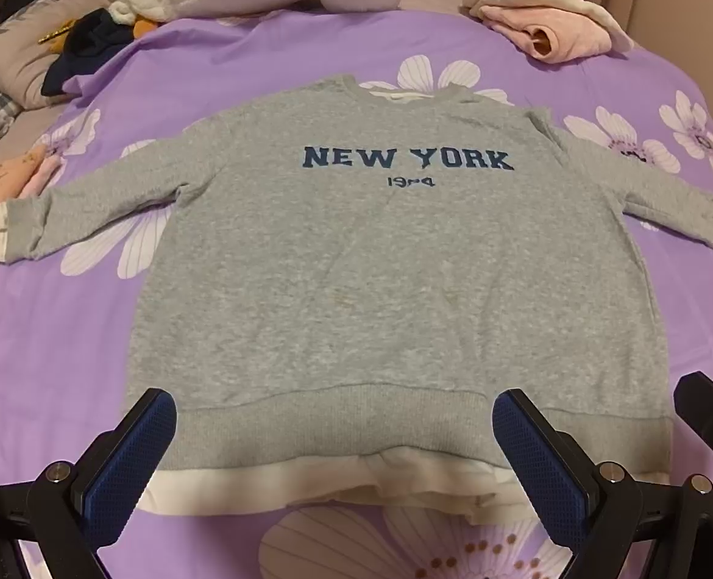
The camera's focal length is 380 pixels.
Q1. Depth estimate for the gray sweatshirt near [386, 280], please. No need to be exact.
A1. 27 centimeters.

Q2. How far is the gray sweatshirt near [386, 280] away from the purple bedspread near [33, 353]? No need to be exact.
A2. 32 centimeters.

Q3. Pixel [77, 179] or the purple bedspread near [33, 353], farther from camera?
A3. Pixel [77, 179].

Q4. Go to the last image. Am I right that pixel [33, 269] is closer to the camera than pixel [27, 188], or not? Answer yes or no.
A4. Yes.

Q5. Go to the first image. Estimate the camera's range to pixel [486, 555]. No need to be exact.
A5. 16 centimeters.

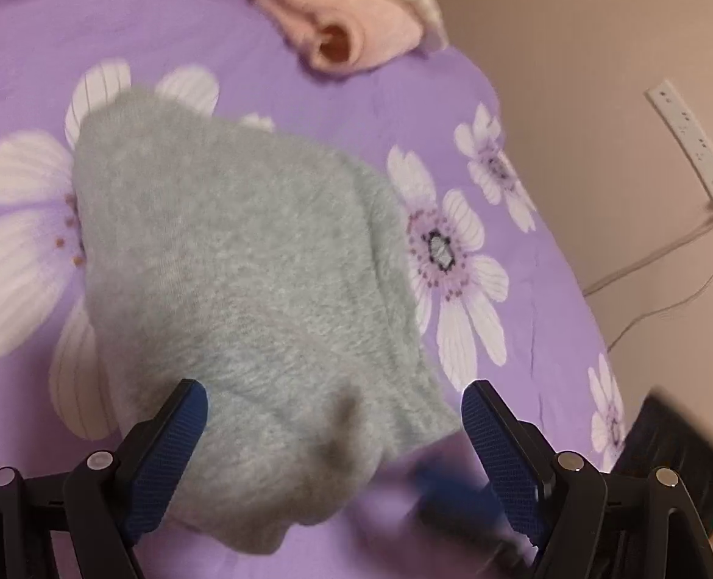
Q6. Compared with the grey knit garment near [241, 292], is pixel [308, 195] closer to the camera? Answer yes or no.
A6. No.

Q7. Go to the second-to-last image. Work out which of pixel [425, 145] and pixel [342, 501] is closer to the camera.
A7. Pixel [342, 501].

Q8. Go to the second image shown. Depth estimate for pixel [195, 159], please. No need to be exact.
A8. 17 centimeters.

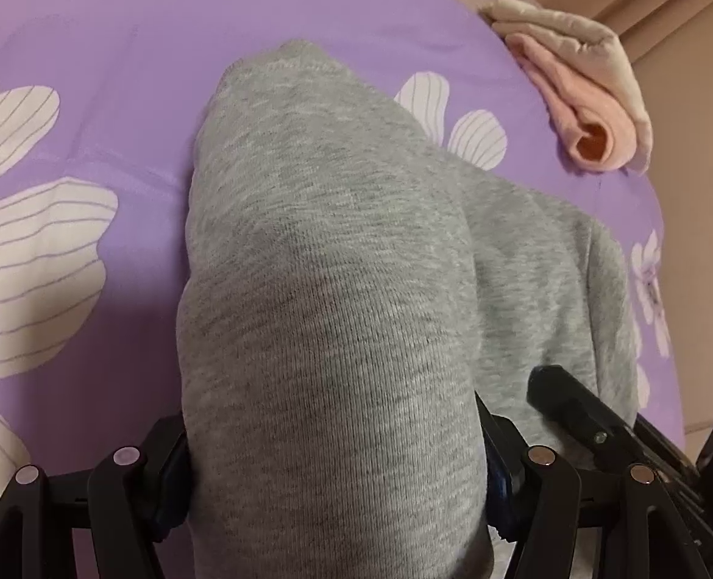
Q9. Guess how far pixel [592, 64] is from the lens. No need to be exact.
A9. 31 centimeters.

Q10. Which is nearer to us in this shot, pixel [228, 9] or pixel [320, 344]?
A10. Pixel [320, 344].

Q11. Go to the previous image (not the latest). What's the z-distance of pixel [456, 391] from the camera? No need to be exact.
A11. 30 centimeters.

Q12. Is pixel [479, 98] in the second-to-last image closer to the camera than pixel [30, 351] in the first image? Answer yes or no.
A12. No.

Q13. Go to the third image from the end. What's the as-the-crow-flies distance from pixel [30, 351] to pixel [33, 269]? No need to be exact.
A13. 11 centimeters.

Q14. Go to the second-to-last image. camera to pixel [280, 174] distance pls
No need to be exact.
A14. 20 centimeters.

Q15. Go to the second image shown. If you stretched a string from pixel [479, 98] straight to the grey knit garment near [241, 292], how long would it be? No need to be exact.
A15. 62 centimeters.

